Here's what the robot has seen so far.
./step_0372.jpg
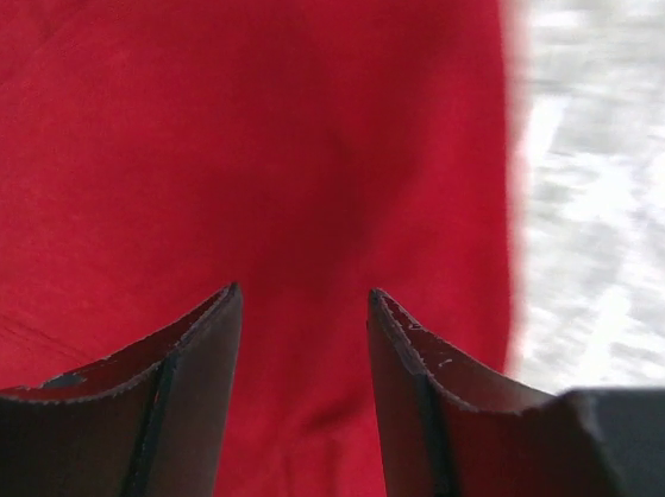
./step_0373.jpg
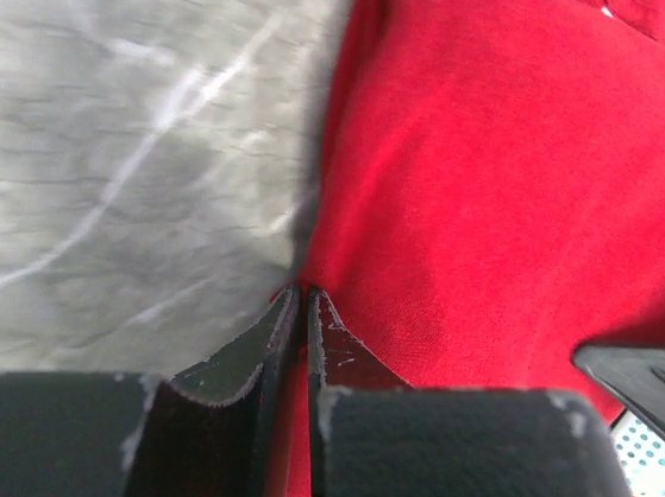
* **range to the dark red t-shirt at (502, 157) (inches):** 6.6
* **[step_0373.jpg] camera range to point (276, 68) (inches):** 4.6
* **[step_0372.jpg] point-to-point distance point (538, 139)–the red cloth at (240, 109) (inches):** 5.4
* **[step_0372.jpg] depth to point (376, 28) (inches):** 6.7
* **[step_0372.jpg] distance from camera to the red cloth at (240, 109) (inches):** 6.6
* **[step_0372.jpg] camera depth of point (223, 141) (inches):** 6.7
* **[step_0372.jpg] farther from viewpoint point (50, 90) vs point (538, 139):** point (538, 139)
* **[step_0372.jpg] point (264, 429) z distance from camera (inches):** 9.1
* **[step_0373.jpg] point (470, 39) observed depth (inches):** 5.6
